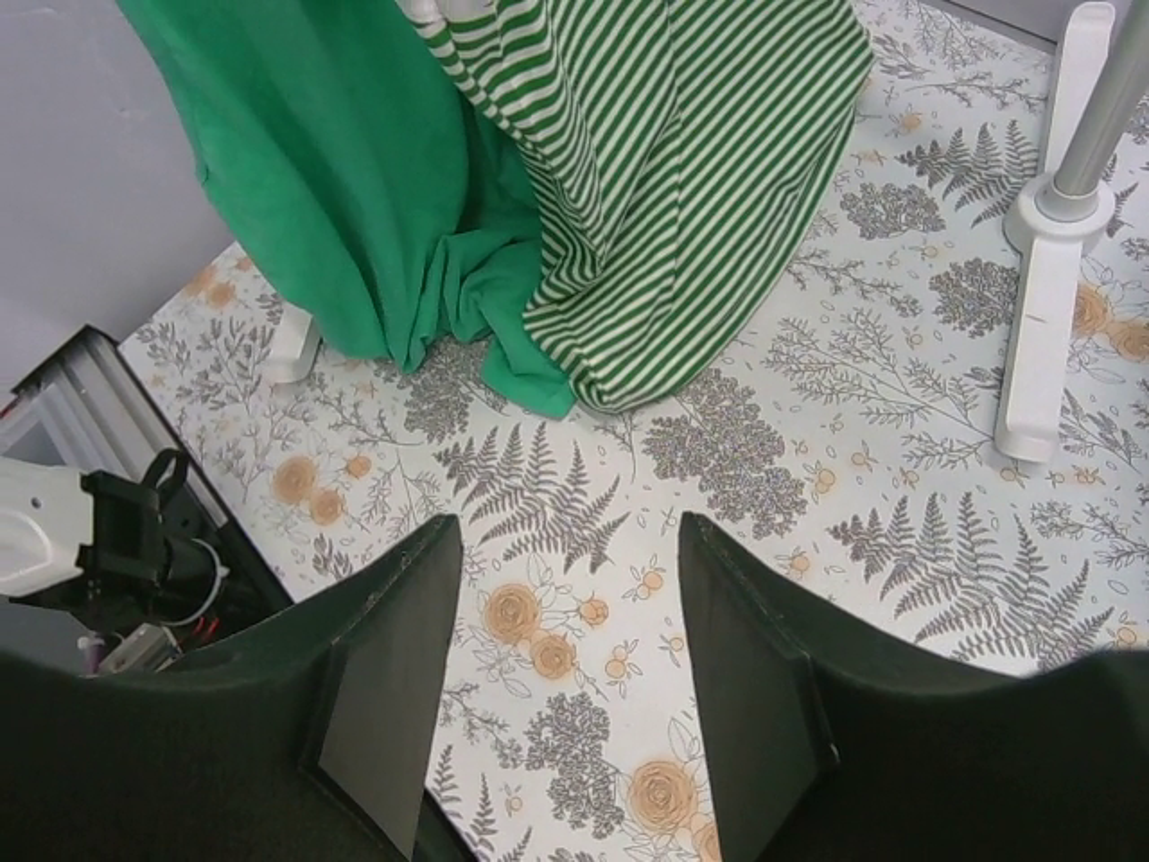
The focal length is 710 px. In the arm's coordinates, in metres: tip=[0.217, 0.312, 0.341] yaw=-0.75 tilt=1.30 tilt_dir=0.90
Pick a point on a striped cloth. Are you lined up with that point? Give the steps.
Striped cloth: at (679, 126)
Going straight down, the gripper lands at: (702, 676)
Offset right in the image ≈ 0.017 m (measured in the arm's xy plane; from this camera angle, the point appears left of the landing spot)
Offset up in the image ≈ 0.341 m
Image right, in the arm's axes = (cos(yaw), sin(yaw)) = (cos(-0.75), sin(-0.75)) = (0.732, -0.682)
Image up, in the arm's axes = (-sin(yaw), cos(yaw)) = (0.682, 0.732)
Move = offset right * image right + offset up * image up = 0.017 * (0.732, -0.682) + 0.341 * (0.682, 0.732) = (0.245, 0.238) m
Target = tip + move = (0.217, 0.312) + (0.245, 0.238) = (0.462, 0.550) m
Distance to move = sqrt(0.245^2 + 0.238^2) = 0.342 m
Lined up (within 0.02 m)? 0.342 >= 0.02, so no
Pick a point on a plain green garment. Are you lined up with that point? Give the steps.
Plain green garment: at (377, 198)
Going straight down, the gripper lands at: (702, 676)
Offset right in the image ≈ -0.182 m
Offset up in the image ≈ 0.292 m
Image right, in the arm's axes = (cos(yaw), sin(yaw)) = (cos(-0.75), sin(-0.75)) = (0.732, -0.682)
Image up, in the arm's axes = (-sin(yaw), cos(yaw)) = (0.682, 0.732)
Move = offset right * image right + offset up * image up = -0.182 * (0.732, -0.682) + 0.292 * (0.682, 0.732) = (0.066, 0.338) m
Target = tip + move = (0.217, 0.312) + (0.066, 0.338) = (0.283, 0.650) m
Distance to move = sqrt(0.066^2 + 0.338^2) = 0.344 m
Lined up (within 0.02 m)? 0.344 >= 0.02, so no
